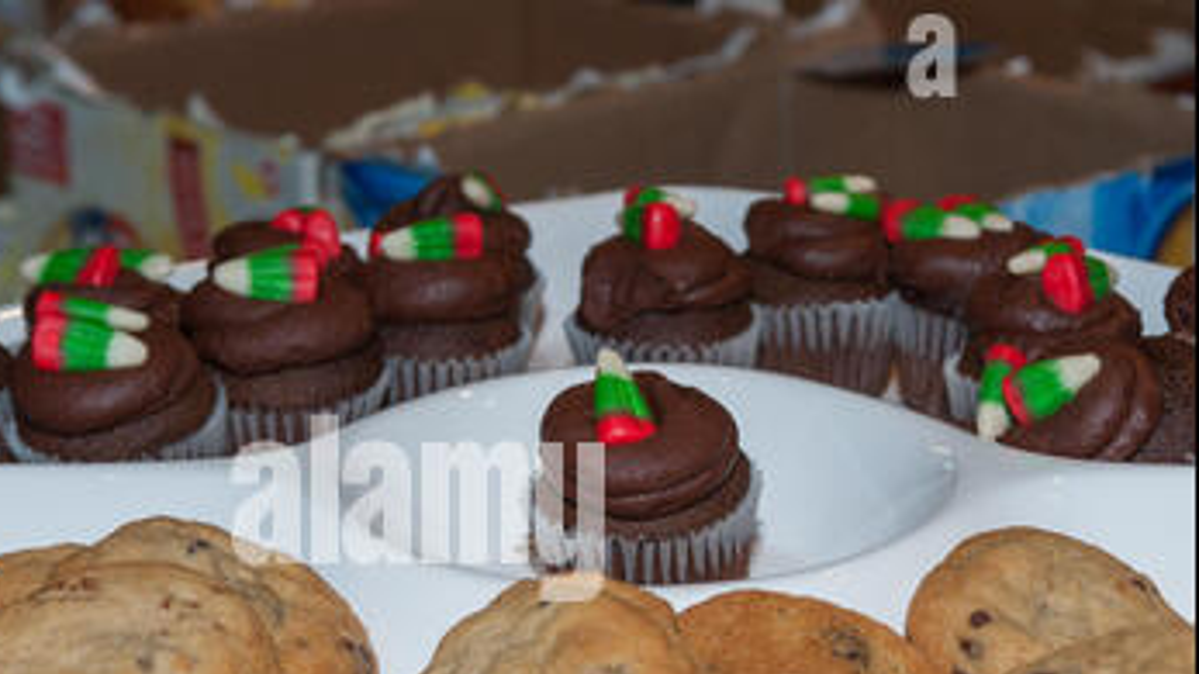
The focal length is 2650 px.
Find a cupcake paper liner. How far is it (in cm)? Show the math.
Location: (654, 551)
Edges: (537, 554), (754, 537)
Apparent size = sqrt((754 - 537)**2 + (554 - 537)**2) = 218 px
True size ~ 4.8 cm
Distance = focal length * true size / apparent size = 2650 * 4.8 / 218 = 58.3 cm
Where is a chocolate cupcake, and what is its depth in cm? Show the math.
Location: (644, 482)
Edges: (544, 419), (751, 547)
Apparent size = sqrt((751 - 544)**2 + (547 - 419)**2) = 243 px
True size ~ 5.3 cm
Distance = focal length * true size / apparent size = 2650 * 5.3 / 243 = 57.8 cm
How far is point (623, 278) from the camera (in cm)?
67.1
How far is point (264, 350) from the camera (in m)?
0.635
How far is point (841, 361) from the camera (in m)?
0.687
